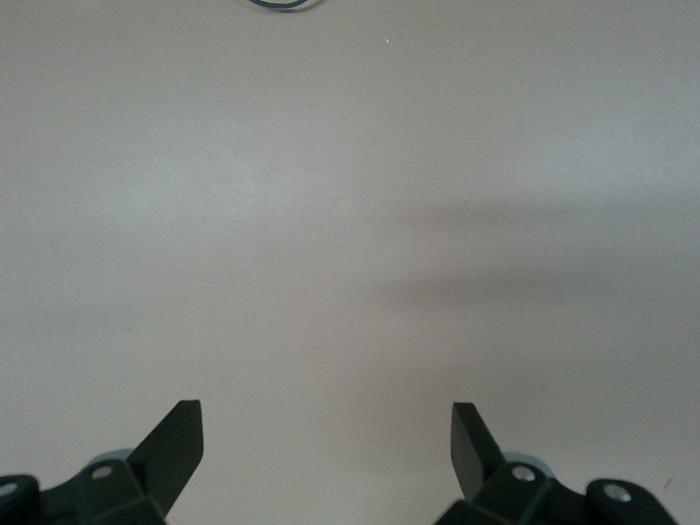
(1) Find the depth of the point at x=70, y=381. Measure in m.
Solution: 0.595m
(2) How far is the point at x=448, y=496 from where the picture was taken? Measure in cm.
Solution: 63.0cm
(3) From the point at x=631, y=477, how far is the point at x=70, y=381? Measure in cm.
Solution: 81.0cm
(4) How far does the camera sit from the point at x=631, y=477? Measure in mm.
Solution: 603mm
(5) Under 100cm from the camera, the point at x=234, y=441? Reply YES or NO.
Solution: YES
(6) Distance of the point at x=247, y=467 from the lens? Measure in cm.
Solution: 60.4cm
